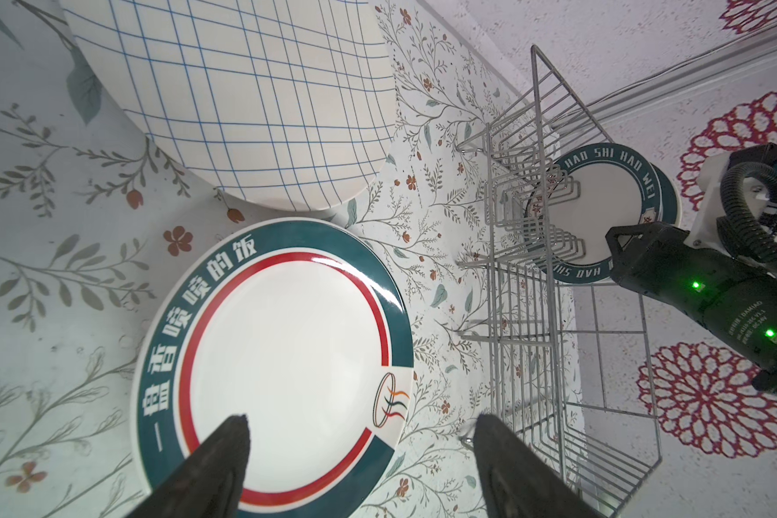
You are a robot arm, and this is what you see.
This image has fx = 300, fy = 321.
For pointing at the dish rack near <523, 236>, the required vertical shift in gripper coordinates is down.
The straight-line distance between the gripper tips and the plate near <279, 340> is 13 cm.
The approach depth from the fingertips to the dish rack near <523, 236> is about 36 cm.
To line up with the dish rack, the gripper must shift right.
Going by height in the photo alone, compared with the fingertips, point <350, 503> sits lower.
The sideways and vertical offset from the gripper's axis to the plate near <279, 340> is 6 cm left and 6 cm down.
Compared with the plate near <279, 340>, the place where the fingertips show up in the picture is lower.
